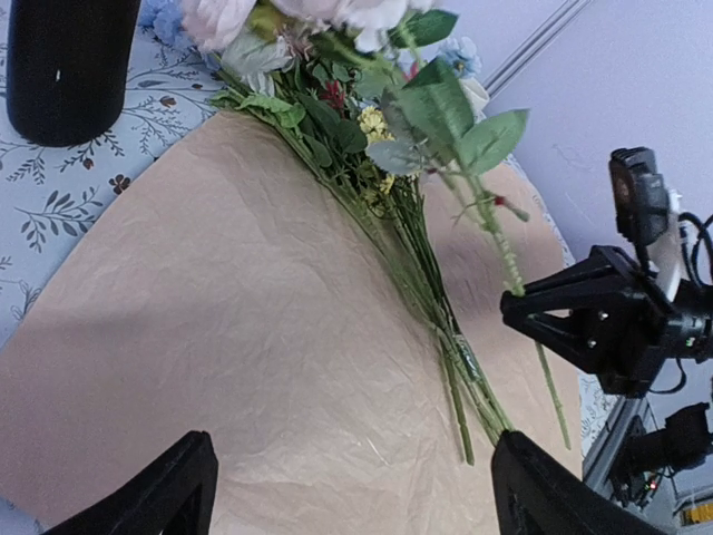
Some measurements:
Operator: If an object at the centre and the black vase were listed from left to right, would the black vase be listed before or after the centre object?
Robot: before
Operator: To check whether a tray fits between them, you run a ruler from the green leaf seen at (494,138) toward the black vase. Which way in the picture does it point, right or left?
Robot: left
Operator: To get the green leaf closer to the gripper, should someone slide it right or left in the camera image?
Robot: left
